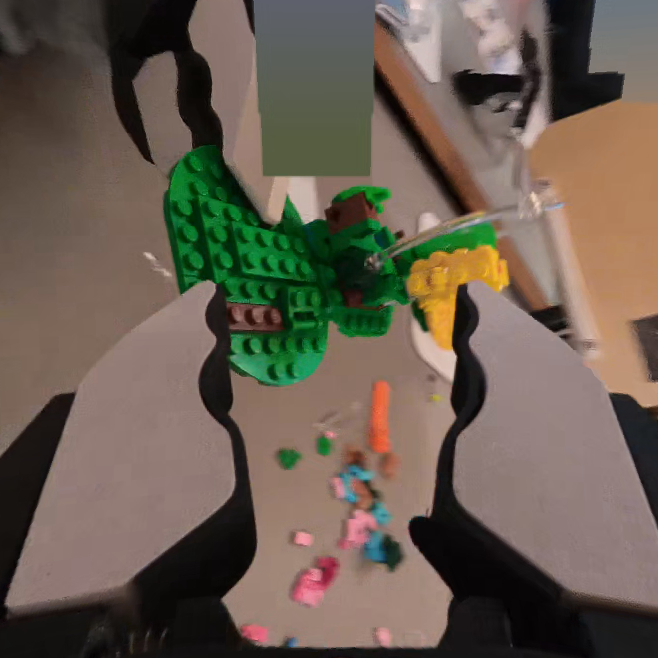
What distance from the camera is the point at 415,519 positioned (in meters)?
0.51

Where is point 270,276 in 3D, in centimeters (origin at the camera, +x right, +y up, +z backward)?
(-1.7, 1.6, -16.4)

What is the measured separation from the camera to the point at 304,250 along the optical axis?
18.4 cm

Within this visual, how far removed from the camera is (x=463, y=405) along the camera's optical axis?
10.1cm

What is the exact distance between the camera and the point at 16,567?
0.218 ft

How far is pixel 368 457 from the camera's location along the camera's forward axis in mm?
504

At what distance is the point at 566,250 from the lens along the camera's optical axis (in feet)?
1.95

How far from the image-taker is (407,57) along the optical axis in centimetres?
69.1

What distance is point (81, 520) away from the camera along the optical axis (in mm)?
72

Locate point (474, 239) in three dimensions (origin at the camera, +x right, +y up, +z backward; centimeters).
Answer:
(5.5, 3.3, -19.9)

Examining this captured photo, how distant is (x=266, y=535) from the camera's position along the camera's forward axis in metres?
0.39
